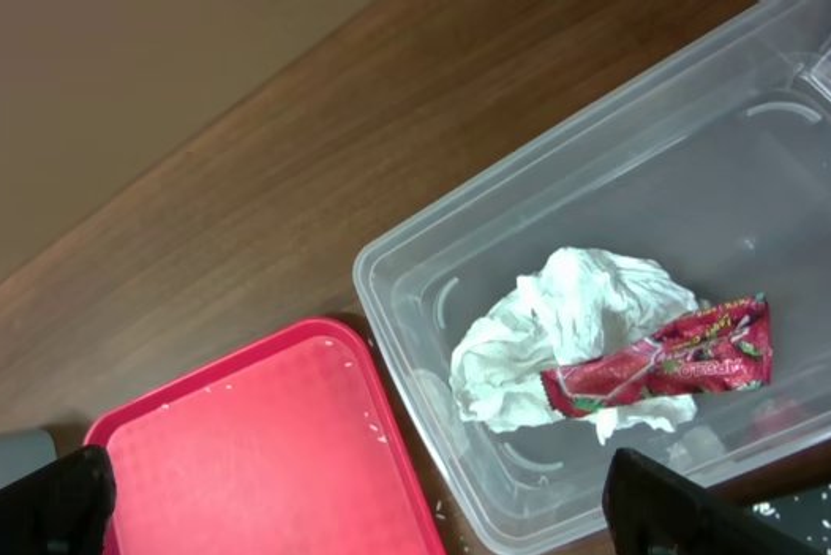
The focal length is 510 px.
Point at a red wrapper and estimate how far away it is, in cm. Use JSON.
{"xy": [705, 356], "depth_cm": 29.3}
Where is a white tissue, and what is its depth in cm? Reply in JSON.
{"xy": [601, 298], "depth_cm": 31.8}
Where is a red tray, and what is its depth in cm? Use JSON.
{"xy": [266, 476], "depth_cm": 41.2}
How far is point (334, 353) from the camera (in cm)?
40.9
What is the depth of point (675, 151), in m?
0.346
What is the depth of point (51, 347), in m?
0.526
